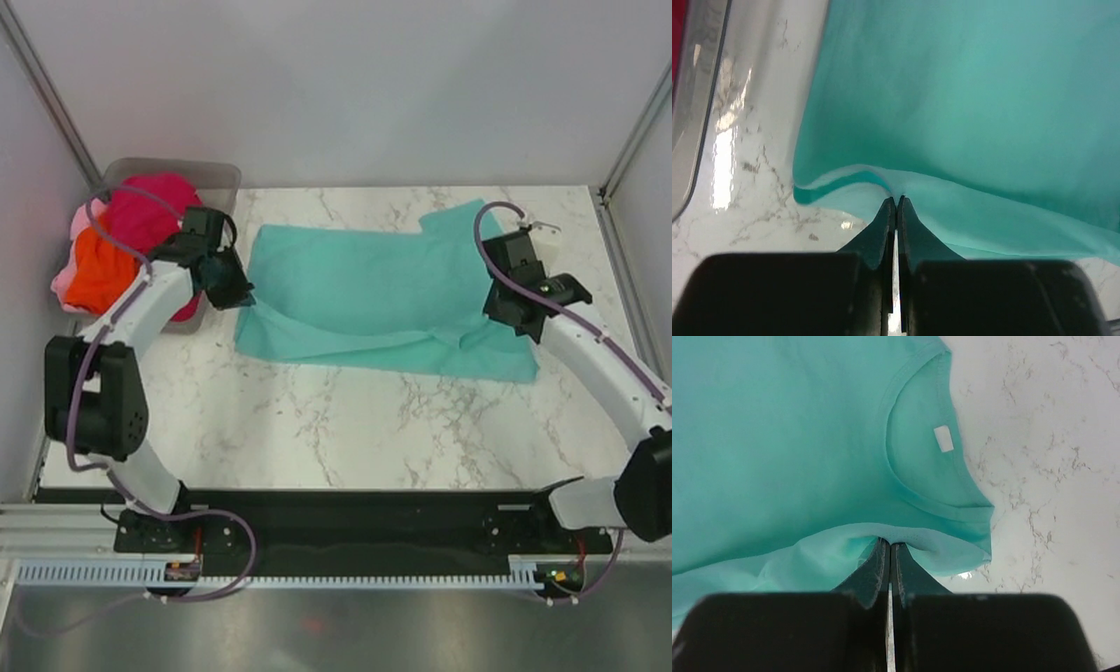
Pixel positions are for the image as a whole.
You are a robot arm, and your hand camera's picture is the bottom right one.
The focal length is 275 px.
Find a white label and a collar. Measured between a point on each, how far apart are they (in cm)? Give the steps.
White label: at (943, 439), depth ≈ 29.3 cm
Collar: at (952, 500), depth ≈ 29.9 cm
Offset across the image ≈ 6.7 cm
Depth offset = 29.9 − 29.3 = 0.6 cm
Distance = √(offset across the image² + depth offset²) = √(6.7² + 0.6²) = 6.7 cm
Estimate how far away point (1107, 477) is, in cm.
29.2
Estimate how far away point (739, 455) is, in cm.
29.9
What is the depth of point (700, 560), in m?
0.31
